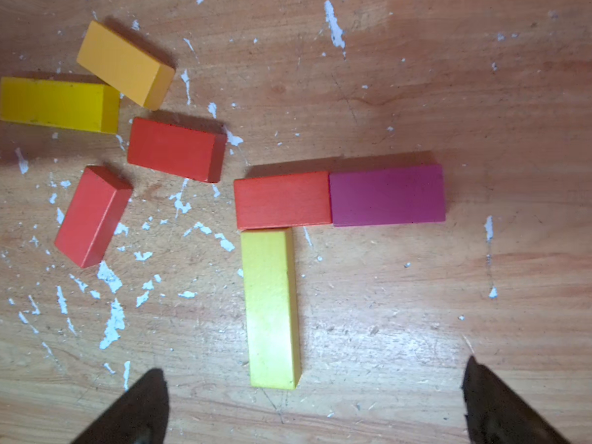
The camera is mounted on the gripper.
Is the magenta block @ (397,195) beyond where the jaws end up after a 0.2 m advance along their pointing direction?
A) Yes B) No
=> B
what's the forward distance to the long yellow block @ (67,105) from the fingertips along the approach axis
A) 0.044 m B) 0.084 m C) 0.161 m D) 0.309 m
=> C
Say whether the magenta block @ (397,195) is left of the gripper.
A) No B) Yes
=> A
